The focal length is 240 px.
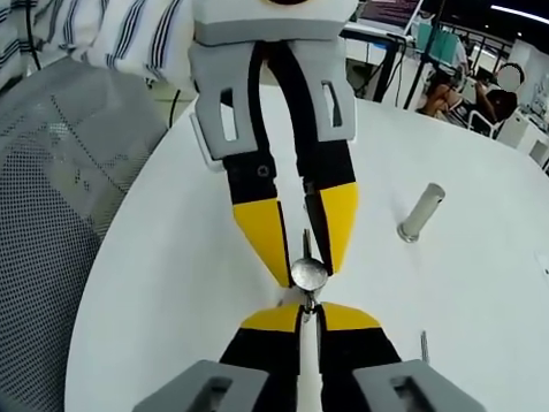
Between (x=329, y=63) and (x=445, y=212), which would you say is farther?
(x=445, y=212)

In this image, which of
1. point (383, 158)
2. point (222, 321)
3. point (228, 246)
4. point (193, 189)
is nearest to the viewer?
point (222, 321)

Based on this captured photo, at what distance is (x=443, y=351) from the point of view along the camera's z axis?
0.138 m

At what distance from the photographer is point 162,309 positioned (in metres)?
0.156

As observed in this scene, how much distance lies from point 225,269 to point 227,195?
8.5 cm

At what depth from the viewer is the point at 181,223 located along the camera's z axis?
213mm

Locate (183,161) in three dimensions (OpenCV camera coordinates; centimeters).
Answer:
(-11.1, -5.2, 27.7)

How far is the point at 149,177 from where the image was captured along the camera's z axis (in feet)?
0.826

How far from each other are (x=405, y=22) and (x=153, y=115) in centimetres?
59.2

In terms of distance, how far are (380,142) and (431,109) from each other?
6.340ft

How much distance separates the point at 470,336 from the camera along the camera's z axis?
0.143m

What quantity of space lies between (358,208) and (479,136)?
2.020 ft

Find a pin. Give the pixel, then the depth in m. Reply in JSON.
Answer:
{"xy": [420, 212], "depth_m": 0.199}

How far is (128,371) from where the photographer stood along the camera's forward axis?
0.116 metres

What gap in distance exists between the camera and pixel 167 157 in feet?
0.923

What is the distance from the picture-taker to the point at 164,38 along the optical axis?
4.85 inches

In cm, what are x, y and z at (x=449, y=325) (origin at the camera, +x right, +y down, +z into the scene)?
(15.0, 10.8, 15.5)

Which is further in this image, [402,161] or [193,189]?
[402,161]
